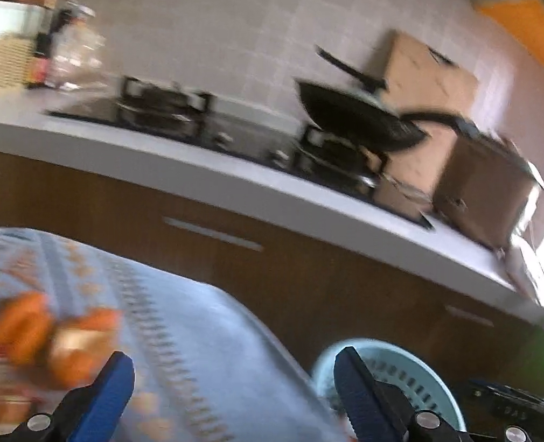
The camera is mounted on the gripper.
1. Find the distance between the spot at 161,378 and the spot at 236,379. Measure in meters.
0.072 meters
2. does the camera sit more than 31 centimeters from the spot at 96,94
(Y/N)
Y
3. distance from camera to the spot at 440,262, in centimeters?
48.7 centimeters
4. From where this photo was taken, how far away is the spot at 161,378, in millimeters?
251 millimeters
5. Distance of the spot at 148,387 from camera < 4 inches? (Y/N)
N
